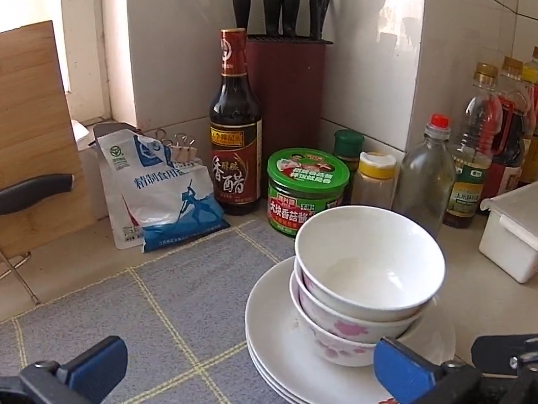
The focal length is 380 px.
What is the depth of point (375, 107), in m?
0.467
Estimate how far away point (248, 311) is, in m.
0.312
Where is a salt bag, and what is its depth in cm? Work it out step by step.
Position in the image: (168, 196)
Endpoints: (143, 135), (187, 239)
Apparent span = sqrt((187 - 143)^2 + (239 - 135)^2) = 113 px
True span: about 13.9 cm
Distance from the camera = focal length * true span / apparent span = 380 * 13.9 / 113 = 46.7 cm
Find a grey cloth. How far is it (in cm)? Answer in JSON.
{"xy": [191, 384], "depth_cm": 30.3}
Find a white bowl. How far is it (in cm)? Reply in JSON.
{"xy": [367, 262], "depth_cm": 30.0}
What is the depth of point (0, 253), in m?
0.339
